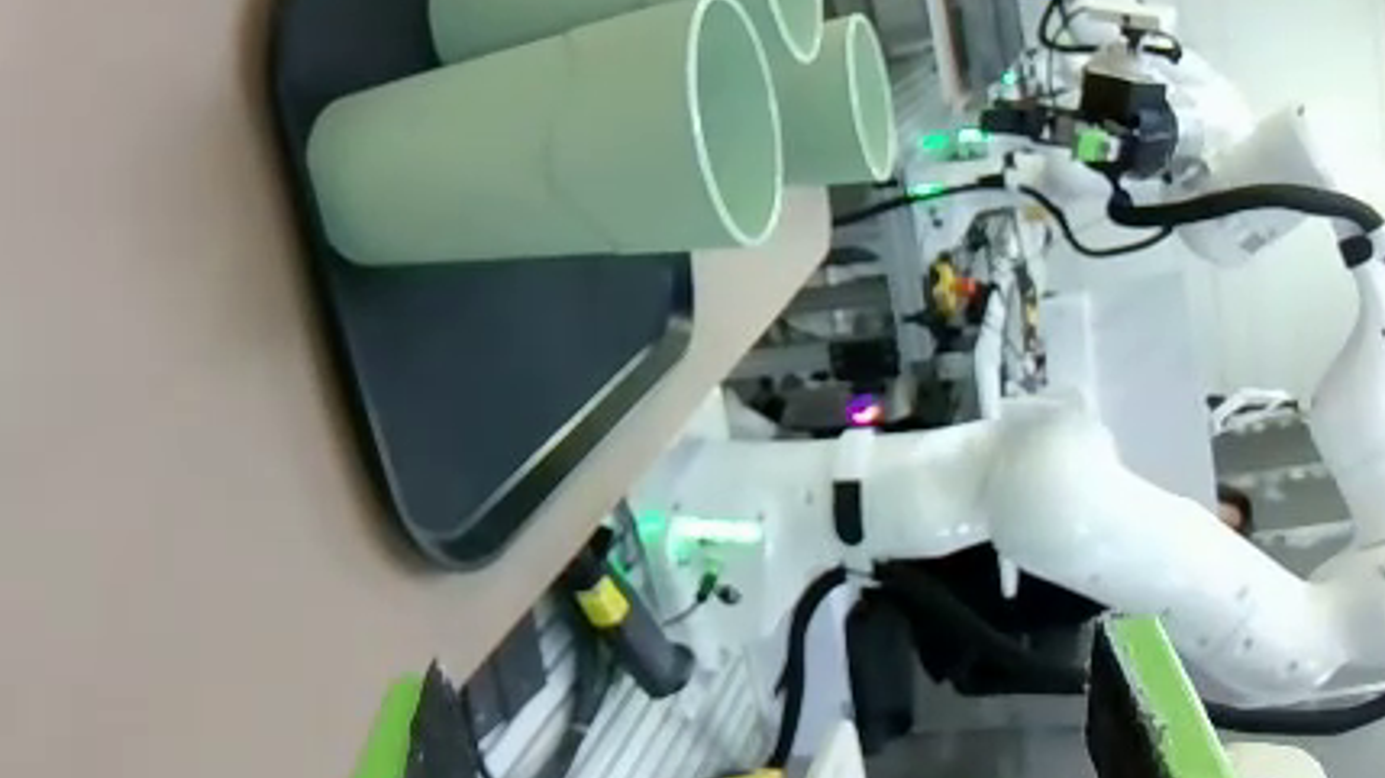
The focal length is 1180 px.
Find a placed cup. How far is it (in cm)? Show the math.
Pixel: (834, 98)
Edge pixels: (825, 32), (846, 183)
Size in pixels = sqrt((846 - 825)^2 + (183 - 32)^2) = 152 px
Real size: about 7.5 cm
Depth = focal length * real size / size in pixels = 1180 * 7.5 / 152 = 58.2 cm
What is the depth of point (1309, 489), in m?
4.732
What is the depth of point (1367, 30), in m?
4.630
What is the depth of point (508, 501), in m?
0.510
